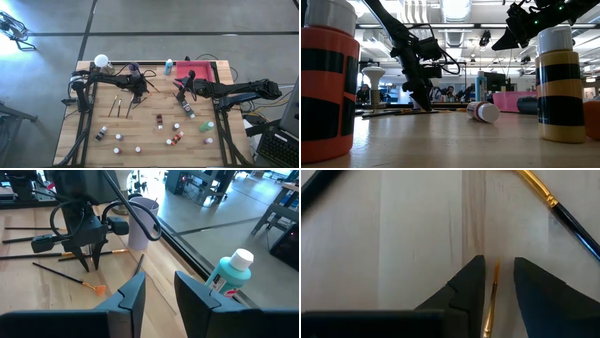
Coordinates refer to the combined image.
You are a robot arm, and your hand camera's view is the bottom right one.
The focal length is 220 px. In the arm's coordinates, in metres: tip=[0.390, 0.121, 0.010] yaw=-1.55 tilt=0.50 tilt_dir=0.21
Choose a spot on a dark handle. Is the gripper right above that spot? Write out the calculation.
Dark handle: at (323, 174)
Where the gripper would land: (500, 265)
Error right in the image ≈ -0.090 m
Error up in the image ≈ 0.047 m
Image right, in the arm's axes = (cos(yaw), sin(yaw)) = (cos(-1.55), sin(-1.55)) = (0.021, -1.000)
Image up, in the arm's axes = (-sin(yaw), cos(yaw)) = (1.000, 0.021)
Move = error right × image right + error up × image up = -0.090 × (0.021, -1.000) + 0.047 × (1.000, 0.021) = (0.045, 0.091) m
Target = tip + move = (0.390, 0.121) + (0.045, 0.091) = (0.435, 0.212) m
Length of the move = √(0.045² + 0.091²) = 0.102 m
Lined up (within 0.02 m)? 0.102 ≥ 0.02, so no
